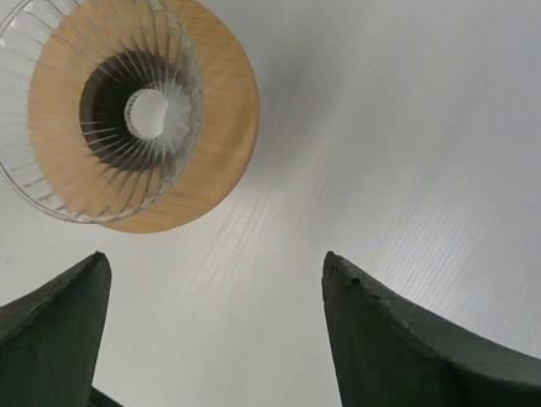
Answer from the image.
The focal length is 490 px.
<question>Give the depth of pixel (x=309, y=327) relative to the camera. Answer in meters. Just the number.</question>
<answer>0.38</answer>
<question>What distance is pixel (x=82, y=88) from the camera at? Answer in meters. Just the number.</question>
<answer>0.23</answer>
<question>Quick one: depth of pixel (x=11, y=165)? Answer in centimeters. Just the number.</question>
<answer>20</answer>
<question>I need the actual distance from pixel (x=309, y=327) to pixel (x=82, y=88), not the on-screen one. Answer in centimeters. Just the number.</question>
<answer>24</answer>
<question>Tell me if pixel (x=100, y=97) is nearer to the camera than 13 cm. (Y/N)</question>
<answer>N</answer>
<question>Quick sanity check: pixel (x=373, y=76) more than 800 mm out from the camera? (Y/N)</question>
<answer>N</answer>
